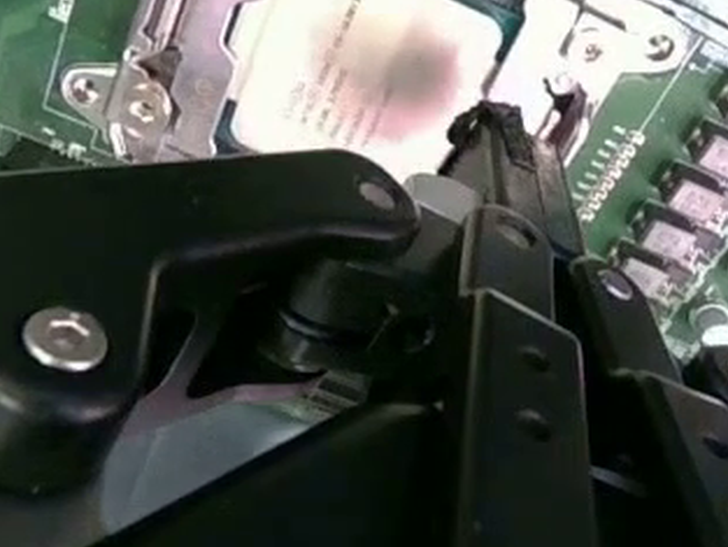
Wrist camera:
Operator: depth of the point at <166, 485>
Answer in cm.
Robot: roughly 22 cm
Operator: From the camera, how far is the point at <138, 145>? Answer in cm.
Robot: roughly 18 cm
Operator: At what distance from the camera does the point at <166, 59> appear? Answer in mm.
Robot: roughly 173 mm
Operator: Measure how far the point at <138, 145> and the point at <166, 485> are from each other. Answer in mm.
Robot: roughly 81 mm
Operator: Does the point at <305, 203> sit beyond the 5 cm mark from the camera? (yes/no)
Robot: yes
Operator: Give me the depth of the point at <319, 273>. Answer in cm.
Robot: roughly 11 cm
